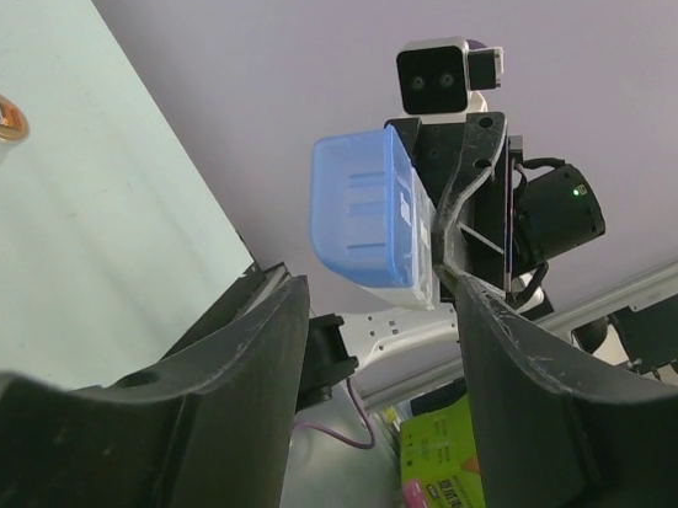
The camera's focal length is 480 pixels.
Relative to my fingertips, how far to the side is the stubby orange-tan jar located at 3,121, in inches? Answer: left: 10.0
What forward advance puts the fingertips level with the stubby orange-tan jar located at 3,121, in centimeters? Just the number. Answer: 17.0
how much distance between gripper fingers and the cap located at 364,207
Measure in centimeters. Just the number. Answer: 4.0
